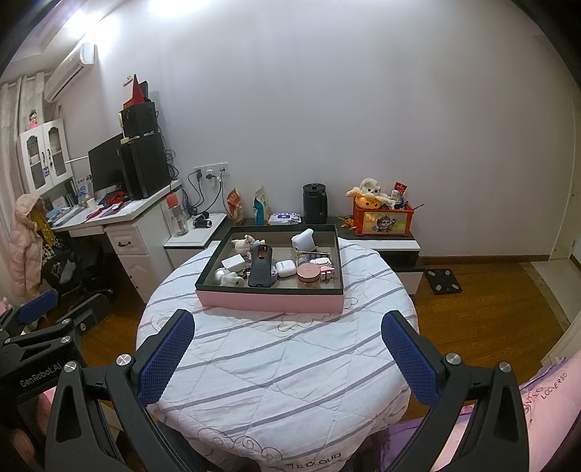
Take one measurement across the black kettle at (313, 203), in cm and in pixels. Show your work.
Actual span ≈ 13.9 cm
Endpoints: (303, 204), (327, 203)
Span in pixels = √((327 − 303)² + (204 − 203)²) = 24 px
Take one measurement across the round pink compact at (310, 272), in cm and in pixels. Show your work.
Actual span ≈ 4.4 cm
Endpoints: (296, 272), (320, 272)
Span in pixels = 320 − 296 = 24 px
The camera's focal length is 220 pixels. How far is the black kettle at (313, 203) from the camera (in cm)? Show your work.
Distance = focal length × actual span / span in pixels = 220 × 13.9 / 24 = 127.4 cm
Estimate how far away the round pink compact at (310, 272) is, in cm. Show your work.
Distance = focal length × actual span / span in pixels = 220 × 4.4 / 24 = 40.3 cm
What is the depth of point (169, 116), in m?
1.132
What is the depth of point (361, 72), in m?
0.892
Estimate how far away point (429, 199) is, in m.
1.233
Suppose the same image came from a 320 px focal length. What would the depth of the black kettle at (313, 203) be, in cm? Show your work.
Distance = focal length × actual span / span in pixels = 320 × 13.9 / 24 = 185.3 cm
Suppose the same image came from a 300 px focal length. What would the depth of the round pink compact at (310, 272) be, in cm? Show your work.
Distance = focal length × actual span / span in pixels = 300 × 4.4 / 24 = 55.0 cm
